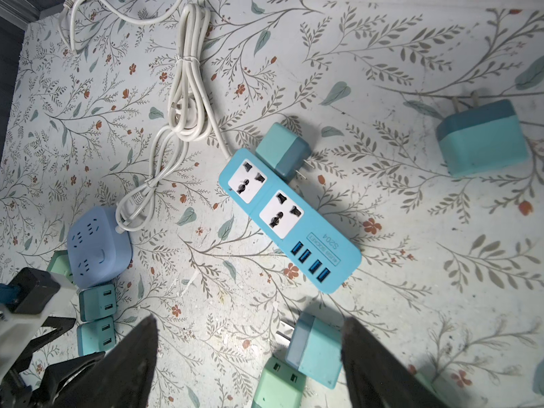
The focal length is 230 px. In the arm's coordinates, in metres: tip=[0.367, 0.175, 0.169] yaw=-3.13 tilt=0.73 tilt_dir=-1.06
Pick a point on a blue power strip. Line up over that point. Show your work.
Blue power strip: pixel (310, 241)
Going straight down, the gripper lands at: (302, 278)
Gap right in the picture ~ 0.008 m
Gap up in the picture ~ 0.032 m
Picture right, in the arm's axes = (cos(yaw), sin(yaw)) = (cos(-3.13), sin(-3.13)) = (-1.000, -0.012)
Picture up, in the arm's axes = (-sin(yaw), cos(yaw)) = (0.012, -1.000)
Move = gap right * picture right + gap up * picture up = 0.008 * (-1.000, -0.012) + 0.032 * (0.012, -1.000) = (-0.008, -0.032) m
Target = tip + move = (0.367, 0.175) + (-0.008, -0.032) = (0.359, 0.143) m
Distance to move = sqrt((-0.008)**2 + (-0.032)**2) = 0.033 m
Lined up before moving (within 0.02 m)? 0.033 >= 0.02, so no
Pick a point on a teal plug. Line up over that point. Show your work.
Teal plug: pixel (97, 299)
Going straight down, the gripper lands at: (302, 278)
Gap right in the picture ~ -0.291 m
Gap up in the picture ~ -0.044 m
Picture right, in the arm's axes = (cos(yaw), sin(yaw)) = (cos(-3.13), sin(-3.13)) = (-1.000, -0.012)
Picture up, in the arm's axes = (-sin(yaw), cos(yaw)) = (0.012, -1.000)
Move = gap right * picture right + gap up * picture up = -0.291 * (-1.000, -0.012) + (-0.044) * (0.012, -1.000) = (0.290, 0.047) m
Target = tip + move = (0.367, 0.175) + (0.290, 0.047) = (0.657, 0.222) m
Distance to move = sqrt(0.290**2 + 0.047**2) = 0.294 m
Lined up before moving (within 0.02 m)? 0.294 >= 0.02, so no
